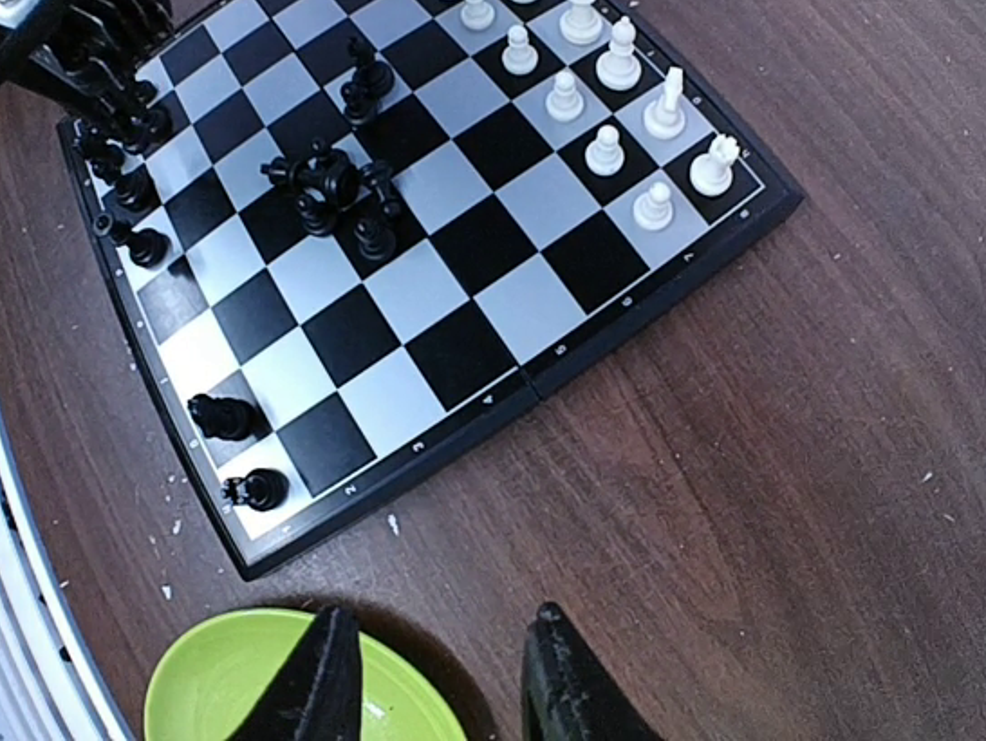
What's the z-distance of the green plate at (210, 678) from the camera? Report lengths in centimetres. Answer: The depth is 22.4cm.
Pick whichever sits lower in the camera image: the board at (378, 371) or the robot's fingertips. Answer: In the camera image, the robot's fingertips appear lower than the board at (378, 371).
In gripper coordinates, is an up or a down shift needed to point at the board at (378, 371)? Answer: To aim directly at the board at (378, 371), the end effector must shift, in its own frame, down.
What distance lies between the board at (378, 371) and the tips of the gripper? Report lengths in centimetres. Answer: It's 14.9cm.
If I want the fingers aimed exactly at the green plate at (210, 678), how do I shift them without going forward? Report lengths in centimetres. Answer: 9.9cm to the left and 15.4cm down to line up with the green plate at (210, 678).
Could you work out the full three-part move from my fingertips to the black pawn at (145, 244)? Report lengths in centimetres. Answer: Move the gripper 13.4cm to the left, 0.6cm up and 18.8cm forward.
